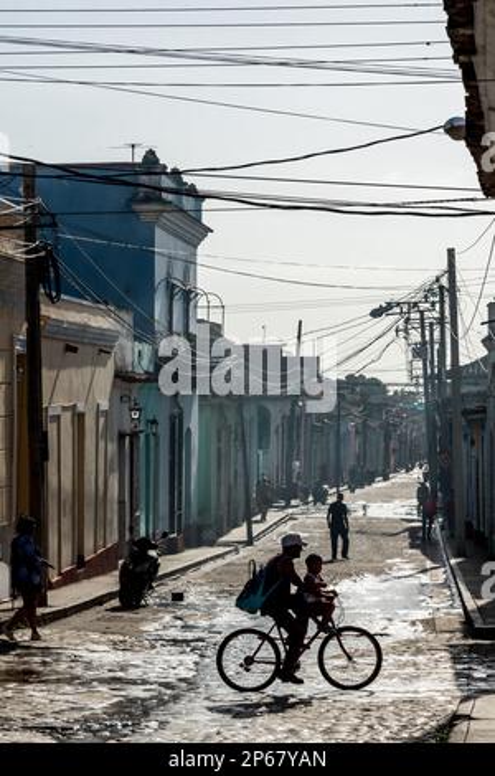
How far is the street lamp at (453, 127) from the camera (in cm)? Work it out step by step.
Endpoints: (456, 116), (456, 141)
Actual size ≈ 24.8 cm
Size in the image = 141 − 116 = 25 px
Focal length ≈ 1830 px
Depth = focal length × actual size / size in the image = 1830 × 24.8 / 25 = 1815.4 cm
